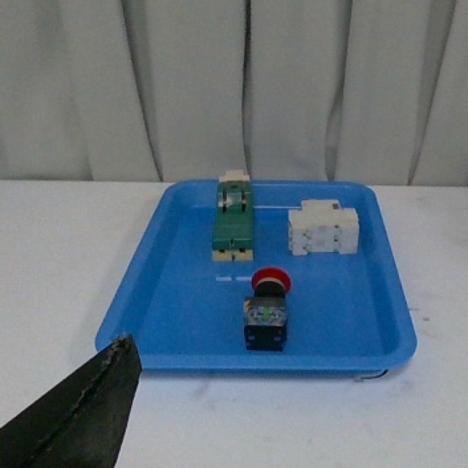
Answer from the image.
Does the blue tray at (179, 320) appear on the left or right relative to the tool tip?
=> Left, judging by the image.
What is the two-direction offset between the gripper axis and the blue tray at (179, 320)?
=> The gripper should go 4.6in to the left and 9.8in down.
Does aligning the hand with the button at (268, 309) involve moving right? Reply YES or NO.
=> NO
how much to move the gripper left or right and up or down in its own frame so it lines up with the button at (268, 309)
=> The sideways and vertical offset from the gripper's axis to the button at (268, 309) is 1.3in to the left and 8.7in down.
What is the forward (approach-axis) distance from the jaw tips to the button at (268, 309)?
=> Something like 11.5in.
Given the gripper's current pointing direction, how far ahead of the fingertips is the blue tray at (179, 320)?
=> It's 12.3in.
